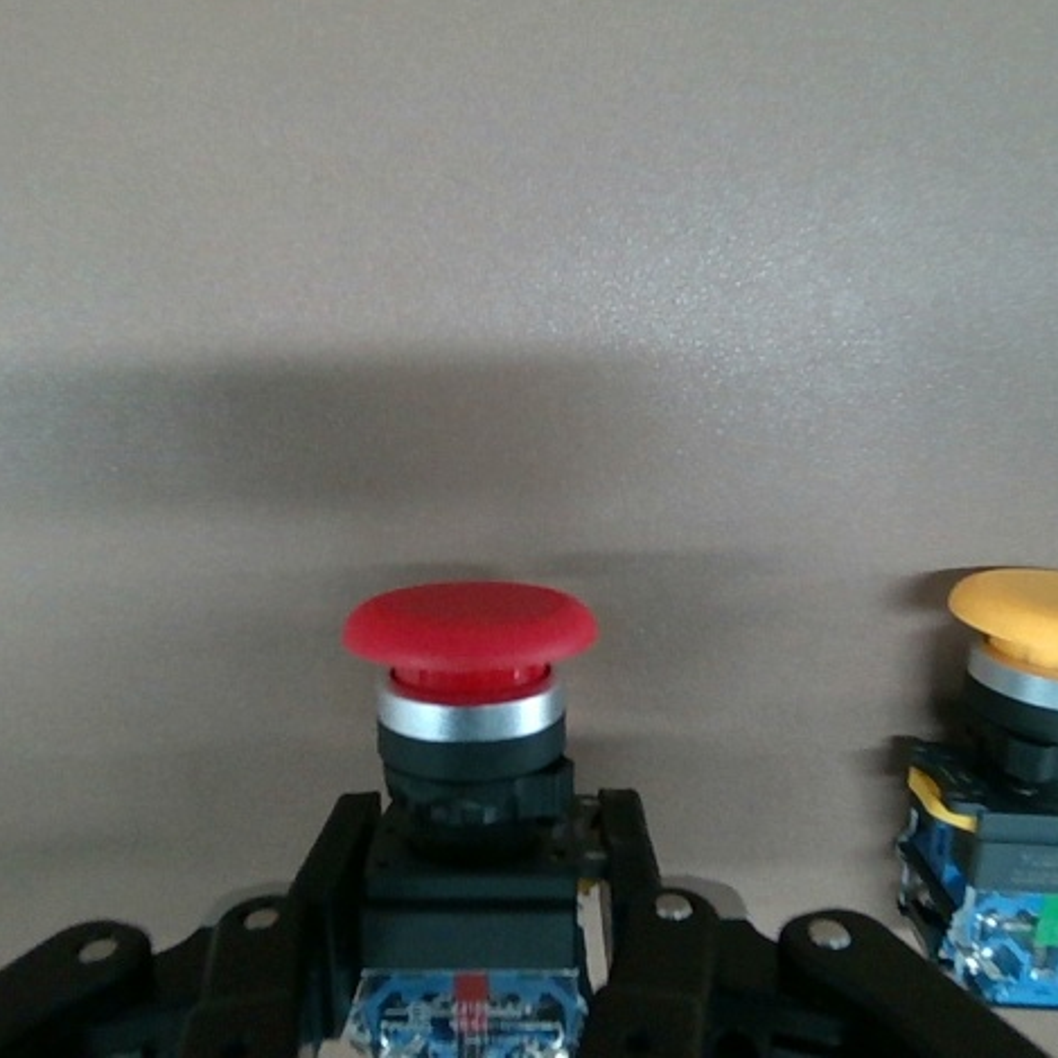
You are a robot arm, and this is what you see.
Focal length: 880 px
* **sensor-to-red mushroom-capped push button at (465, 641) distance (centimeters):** 12.6
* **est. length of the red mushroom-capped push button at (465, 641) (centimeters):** 3.7
